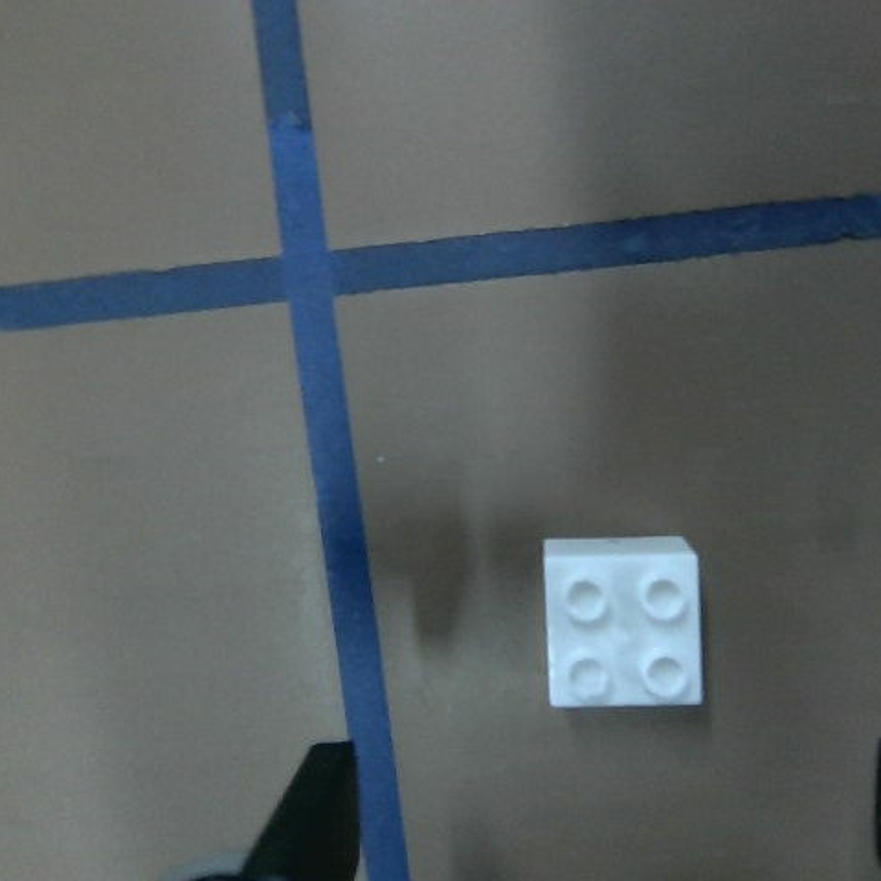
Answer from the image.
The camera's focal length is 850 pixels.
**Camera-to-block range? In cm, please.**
17.8 cm

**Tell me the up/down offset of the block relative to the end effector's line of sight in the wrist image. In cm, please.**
up: 2.4 cm

